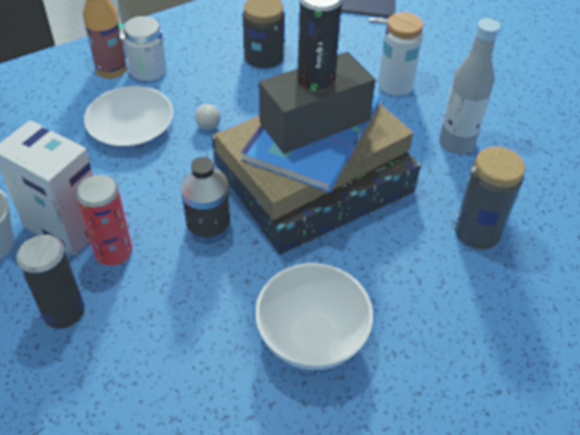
Q: distance between the point at (104,69) and the bottle located at (103,32)?
=> 7.8cm.
What is the distance between the camera and the bottle located at (103,32)?
=> 113.1cm.
what depth is the point at (463,341) at
=> 89.7cm.
